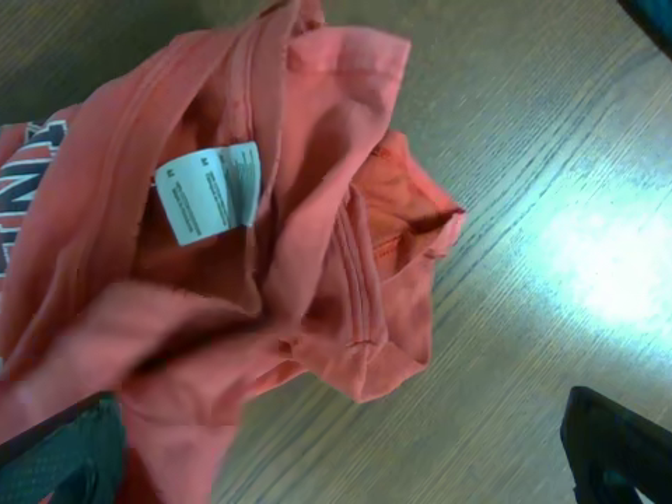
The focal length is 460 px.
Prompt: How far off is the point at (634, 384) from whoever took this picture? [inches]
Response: 12.3

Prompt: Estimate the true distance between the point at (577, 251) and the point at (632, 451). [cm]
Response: 26.0

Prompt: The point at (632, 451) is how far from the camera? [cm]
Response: 7.2

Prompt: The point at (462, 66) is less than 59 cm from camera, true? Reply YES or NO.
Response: YES.

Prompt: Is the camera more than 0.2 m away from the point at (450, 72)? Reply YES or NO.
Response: YES.

